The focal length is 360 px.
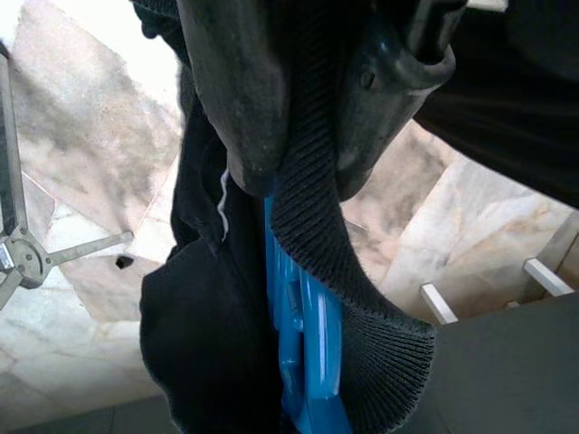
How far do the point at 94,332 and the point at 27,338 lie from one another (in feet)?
0.56

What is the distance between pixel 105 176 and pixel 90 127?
0.361 ft

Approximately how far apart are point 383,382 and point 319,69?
2.86 inches

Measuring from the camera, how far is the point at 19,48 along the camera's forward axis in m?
0.62

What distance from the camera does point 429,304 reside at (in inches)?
47.16

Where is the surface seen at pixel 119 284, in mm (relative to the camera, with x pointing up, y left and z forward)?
(-161, 451, 952)

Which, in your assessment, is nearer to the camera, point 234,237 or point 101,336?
point 234,237

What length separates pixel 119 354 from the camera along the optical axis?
111.2 cm

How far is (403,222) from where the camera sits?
41.44 inches

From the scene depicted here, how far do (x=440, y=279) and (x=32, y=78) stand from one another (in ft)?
4.13

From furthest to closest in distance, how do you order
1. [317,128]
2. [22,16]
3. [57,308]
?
1. [57,308]
2. [22,16]
3. [317,128]

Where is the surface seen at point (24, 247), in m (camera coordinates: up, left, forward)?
(-0.033, 0.373, 0.502)

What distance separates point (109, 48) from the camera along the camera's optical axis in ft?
2.12

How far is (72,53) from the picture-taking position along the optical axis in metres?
0.64

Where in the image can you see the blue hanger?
(304, 353)

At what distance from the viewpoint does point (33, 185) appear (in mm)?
759

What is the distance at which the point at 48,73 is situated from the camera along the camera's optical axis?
64.8cm

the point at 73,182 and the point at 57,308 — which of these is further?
the point at 57,308
